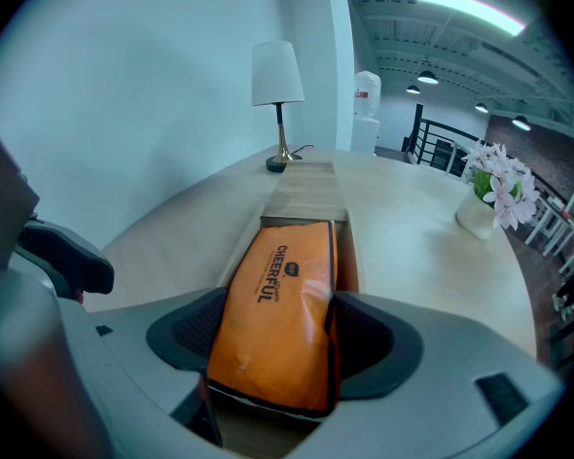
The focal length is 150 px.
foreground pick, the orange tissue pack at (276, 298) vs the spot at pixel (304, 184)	The orange tissue pack at (276, 298).
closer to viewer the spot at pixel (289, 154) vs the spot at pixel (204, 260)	The spot at pixel (204, 260).
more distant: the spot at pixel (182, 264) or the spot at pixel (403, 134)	The spot at pixel (403, 134).
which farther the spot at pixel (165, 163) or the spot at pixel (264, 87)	The spot at pixel (165, 163).
